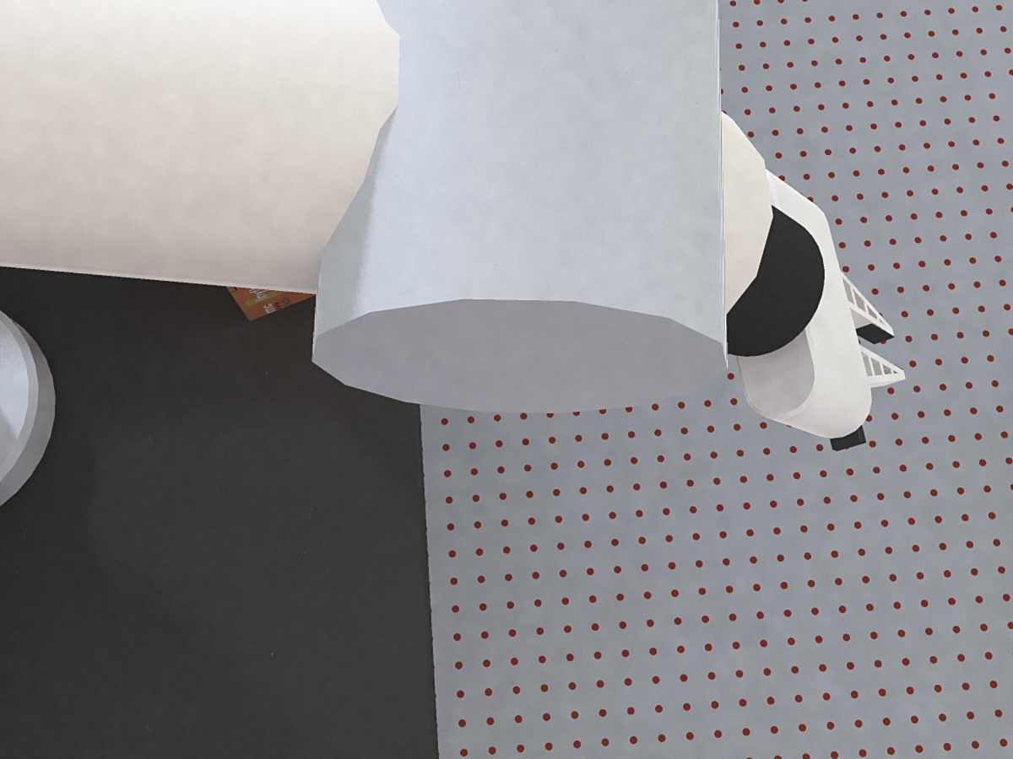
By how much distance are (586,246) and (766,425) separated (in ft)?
4.621

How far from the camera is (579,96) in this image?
0.279 meters

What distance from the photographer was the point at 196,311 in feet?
2.438

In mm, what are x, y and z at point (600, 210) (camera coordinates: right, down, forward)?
(21, -39, 274)

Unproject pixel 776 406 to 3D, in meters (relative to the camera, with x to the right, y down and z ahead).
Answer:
(0.098, 0.010, 0.436)

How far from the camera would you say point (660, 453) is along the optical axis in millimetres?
1625

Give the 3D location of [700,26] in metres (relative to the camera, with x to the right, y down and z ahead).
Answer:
(0.050, -0.091, 0.310)

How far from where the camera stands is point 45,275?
2.459 ft

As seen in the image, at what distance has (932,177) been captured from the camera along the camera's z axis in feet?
5.671

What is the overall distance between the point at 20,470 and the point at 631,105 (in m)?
0.531

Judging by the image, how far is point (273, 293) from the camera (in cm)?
71.5

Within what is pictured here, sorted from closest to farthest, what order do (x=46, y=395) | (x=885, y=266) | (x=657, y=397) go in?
(x=657, y=397) → (x=46, y=395) → (x=885, y=266)

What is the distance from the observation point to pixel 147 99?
0.284 meters

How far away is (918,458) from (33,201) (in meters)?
1.497

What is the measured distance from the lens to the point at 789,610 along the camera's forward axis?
1570 millimetres

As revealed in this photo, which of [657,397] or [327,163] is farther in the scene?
[657,397]

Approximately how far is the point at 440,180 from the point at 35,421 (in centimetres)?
49.7

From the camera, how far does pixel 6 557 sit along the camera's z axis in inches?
27.73

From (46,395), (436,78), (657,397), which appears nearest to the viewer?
(436,78)

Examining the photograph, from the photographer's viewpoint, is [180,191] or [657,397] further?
[657,397]

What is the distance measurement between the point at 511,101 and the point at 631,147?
0.099ft

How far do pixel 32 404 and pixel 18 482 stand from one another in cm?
4.9
